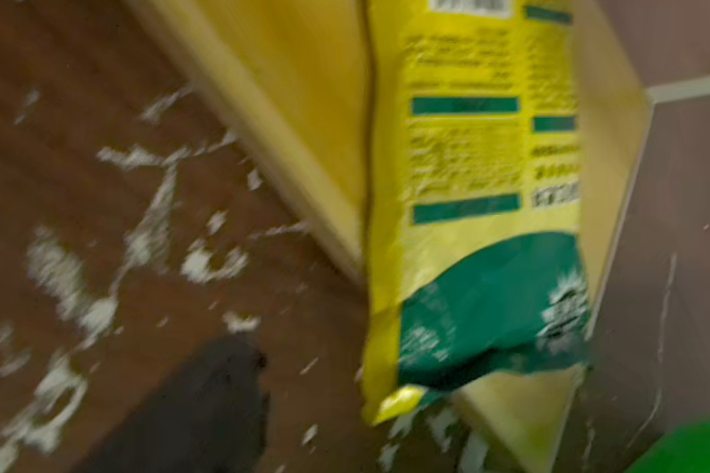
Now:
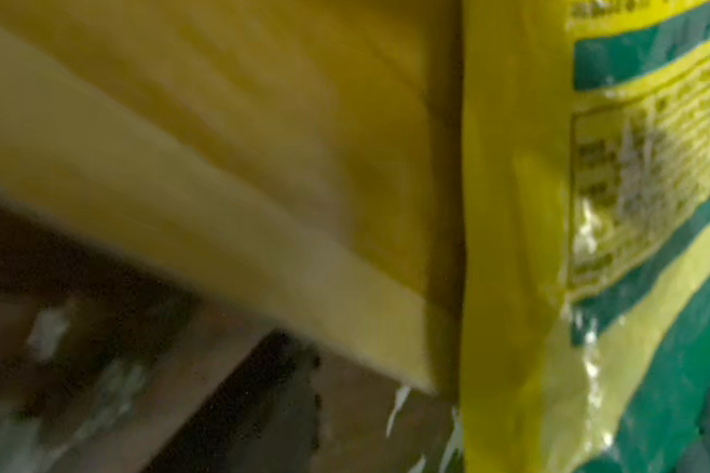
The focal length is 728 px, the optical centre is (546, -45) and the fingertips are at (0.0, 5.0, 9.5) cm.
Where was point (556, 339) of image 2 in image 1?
[403, 221]
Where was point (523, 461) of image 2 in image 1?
[393, 287]
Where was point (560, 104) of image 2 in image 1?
[403, 120]
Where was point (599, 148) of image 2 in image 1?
[420, 140]
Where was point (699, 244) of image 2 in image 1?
[494, 219]
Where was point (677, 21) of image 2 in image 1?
[459, 98]
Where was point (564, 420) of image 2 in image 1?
[406, 264]
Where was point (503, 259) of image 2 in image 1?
[385, 187]
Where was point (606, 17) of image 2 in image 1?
[421, 88]
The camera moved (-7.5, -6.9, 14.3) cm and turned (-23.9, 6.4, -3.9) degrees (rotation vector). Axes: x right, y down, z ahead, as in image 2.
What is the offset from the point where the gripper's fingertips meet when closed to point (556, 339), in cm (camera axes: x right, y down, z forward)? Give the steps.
In image 1: (403, 221)
Lens distortion: small
Without the rotation = (403, 221) rotated by (23.9, -6.4, 3.9) degrees = (319, -104)
Disparity in y = -104 - 339 = -443 px
Pixels from centre = -104 - (-45) = -59 px
Depth = (focal length * move down - pixels from centre * move ahead) / disparity = (728 * (-6.9) - (-59) * 14.3) / (-443) = (-5023.2 - (-843.7)) / (-443) = -4179.5 / (-443) = 9.4 cm
Right of the camera: about 0.1 cm
Down from the camera: about 4.7 cm
Offset = (right, down, depth) - fingertips = (0.1, 4.7, 9.4) - (0.0, 5.0, 9.5) = (0.1, -0.3, -0.1) cm
If I closed now, would that point be between the fingertips? yes
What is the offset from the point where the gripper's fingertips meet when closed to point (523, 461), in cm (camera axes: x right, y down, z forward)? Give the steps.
In image 1: (393, 287)
Lens distortion: small
Without the rotation = (393, 287) rotated by (23.9, -6.4, 3.9) degrees = (311, -46)
Disparity in y = -46 - 461 = -507 px
Pixels from centre = -46 - (-45) = -1 px
Depth = (focal length * move down - pixels from centre * move ahead) / disparity = (728 * (-6.9) - (-1) * 14.3) / (-507) = (-5023.2 - (-14.3)) / (-507) = -5008.9 / (-507) = 9.9 cm
Right of the camera: about -0.3 cm
Down from the camera: about 6.4 cm
Offset = (right, down, depth) - fingertips = (-0.3, 6.4, 9.9) - (0.0, 5.0, 9.5) = (-0.3, 1.4, 0.4) cm
If I closed now, would that point be between the fingertips? maybe
